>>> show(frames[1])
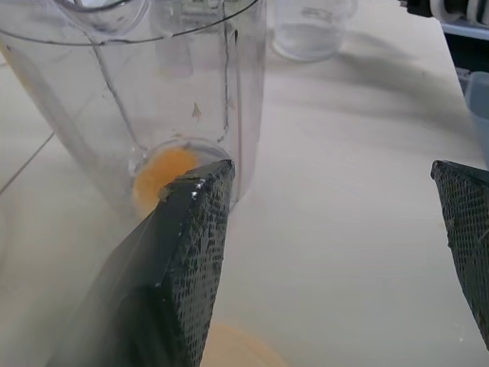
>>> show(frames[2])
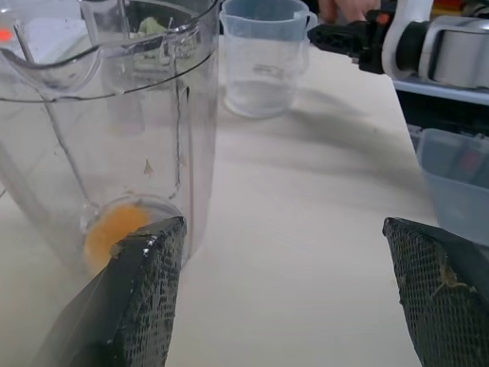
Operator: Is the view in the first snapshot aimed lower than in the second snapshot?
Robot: Yes.
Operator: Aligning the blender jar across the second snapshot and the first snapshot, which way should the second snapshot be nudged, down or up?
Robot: Up.
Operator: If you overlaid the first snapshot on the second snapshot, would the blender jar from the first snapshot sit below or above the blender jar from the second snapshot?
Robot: Above.
